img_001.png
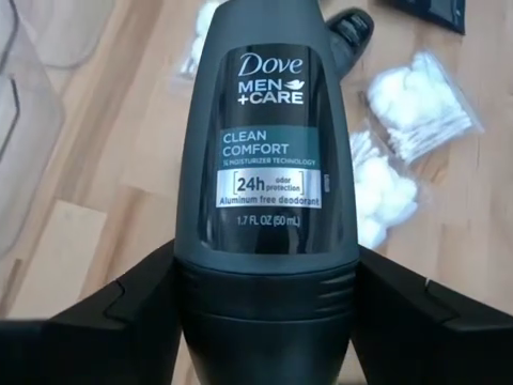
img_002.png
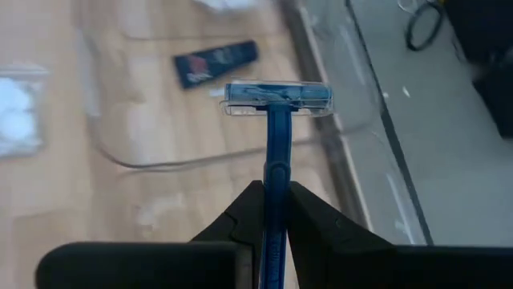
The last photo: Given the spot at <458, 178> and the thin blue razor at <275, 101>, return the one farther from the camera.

The spot at <458, 178>.

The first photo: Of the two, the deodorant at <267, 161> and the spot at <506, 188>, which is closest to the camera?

The deodorant at <267, 161>.

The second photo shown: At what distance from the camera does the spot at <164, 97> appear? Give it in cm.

30.5cm.

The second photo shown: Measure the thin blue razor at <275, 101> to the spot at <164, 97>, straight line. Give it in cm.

24.2cm.

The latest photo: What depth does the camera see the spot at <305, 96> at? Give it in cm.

9.7cm.

